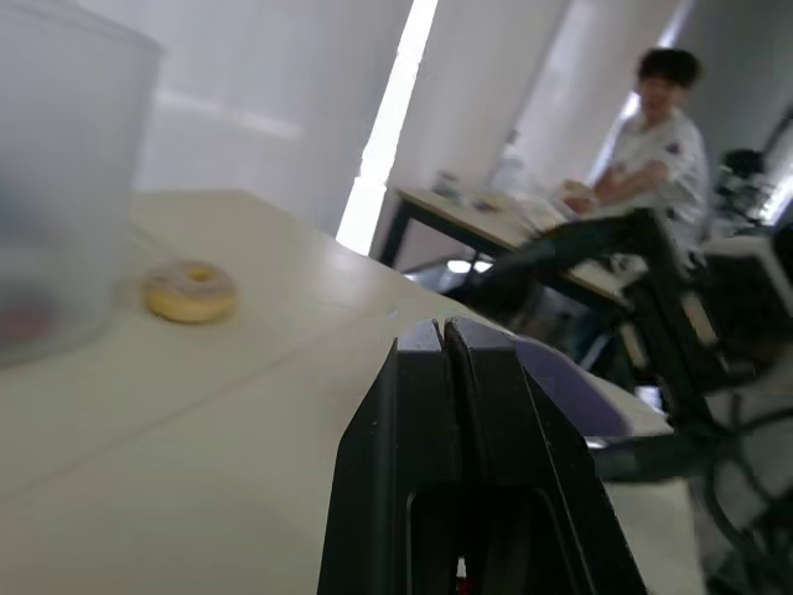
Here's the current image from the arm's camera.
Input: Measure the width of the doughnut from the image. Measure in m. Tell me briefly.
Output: Probably around 0.086m.
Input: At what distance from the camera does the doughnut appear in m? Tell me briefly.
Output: Somewhere near 0.440m.
